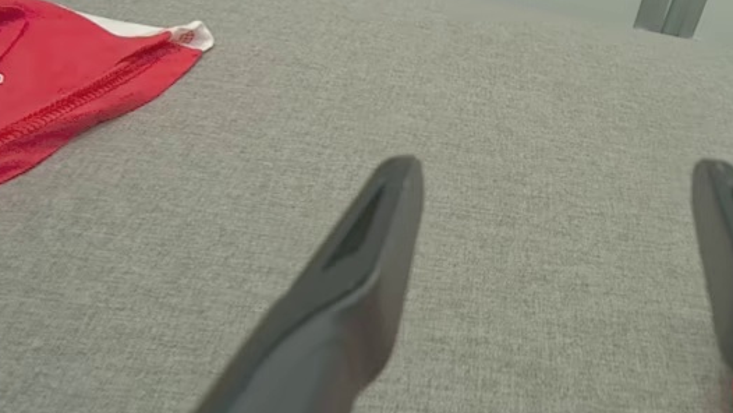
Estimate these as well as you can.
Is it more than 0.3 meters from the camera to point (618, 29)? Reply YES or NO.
YES
